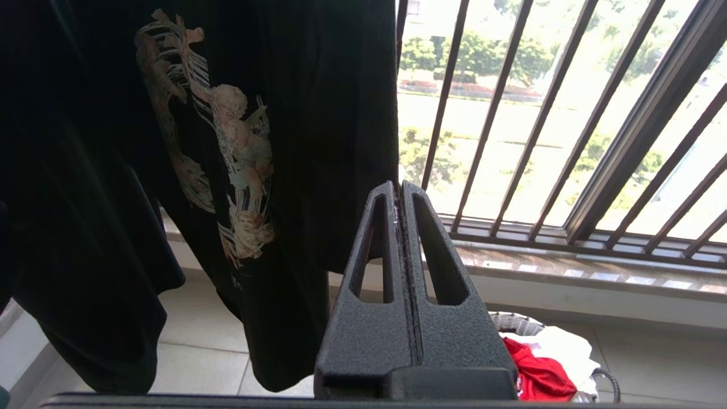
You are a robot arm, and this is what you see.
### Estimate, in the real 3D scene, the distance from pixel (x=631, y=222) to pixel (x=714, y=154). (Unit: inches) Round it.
11

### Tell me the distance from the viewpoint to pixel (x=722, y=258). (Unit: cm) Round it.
119

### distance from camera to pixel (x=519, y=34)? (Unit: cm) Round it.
81

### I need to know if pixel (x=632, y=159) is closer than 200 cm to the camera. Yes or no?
Yes.

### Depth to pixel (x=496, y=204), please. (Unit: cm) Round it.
119

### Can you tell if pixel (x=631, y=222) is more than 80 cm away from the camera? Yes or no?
Yes.

